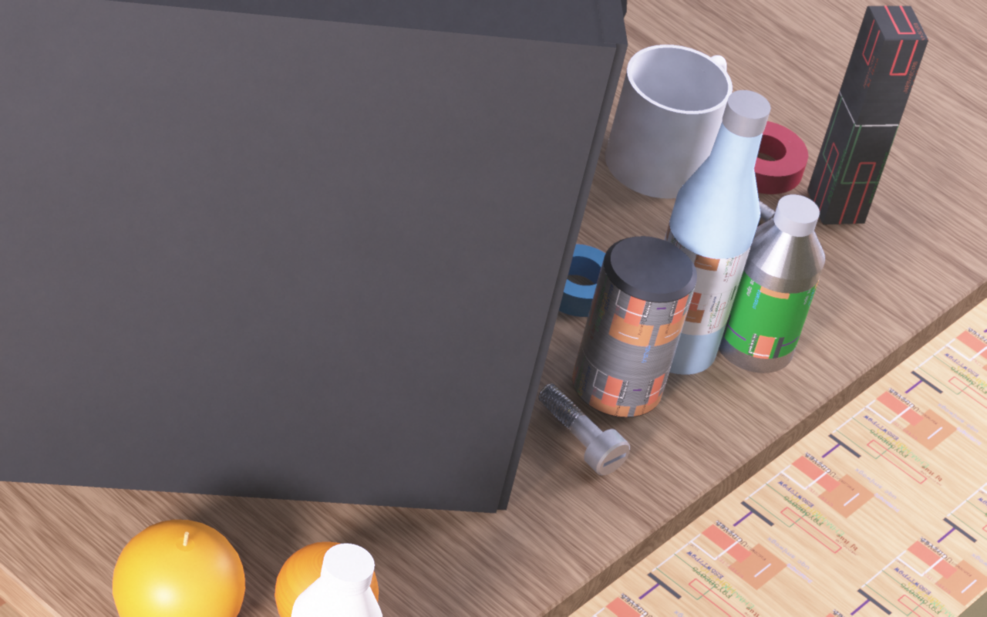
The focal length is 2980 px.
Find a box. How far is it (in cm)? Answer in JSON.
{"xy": [867, 113], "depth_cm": 224.0}
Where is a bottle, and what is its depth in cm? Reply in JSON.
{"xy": [775, 289], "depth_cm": 212.5}
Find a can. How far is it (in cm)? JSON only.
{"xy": [634, 326], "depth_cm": 205.6}
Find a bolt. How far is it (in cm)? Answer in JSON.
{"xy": [596, 441], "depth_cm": 206.1}
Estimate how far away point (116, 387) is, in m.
1.922
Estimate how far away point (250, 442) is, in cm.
196.7
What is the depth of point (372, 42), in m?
1.742
